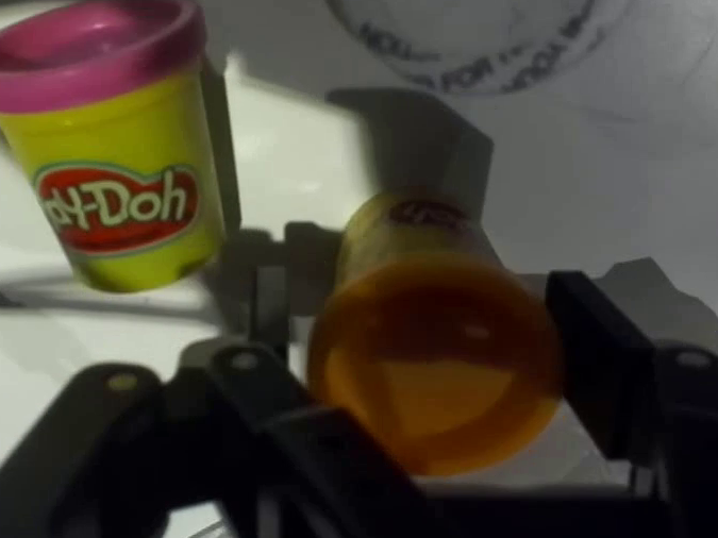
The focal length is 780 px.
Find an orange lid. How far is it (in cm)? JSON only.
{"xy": [436, 345], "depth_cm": 15.3}
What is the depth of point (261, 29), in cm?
18.6
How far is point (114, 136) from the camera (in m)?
0.153
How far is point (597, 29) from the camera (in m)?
0.098
